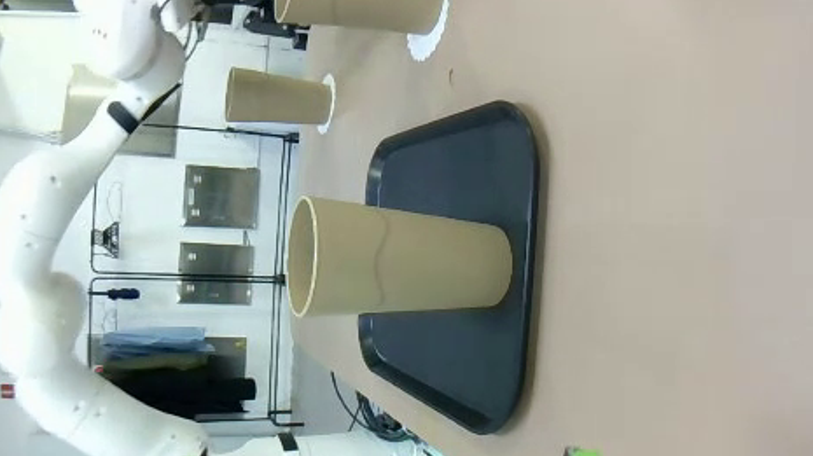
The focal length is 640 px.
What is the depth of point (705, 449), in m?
0.297
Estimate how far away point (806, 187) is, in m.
0.244
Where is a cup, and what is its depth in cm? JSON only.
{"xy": [359, 257], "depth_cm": 42.1}
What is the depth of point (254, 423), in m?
4.184
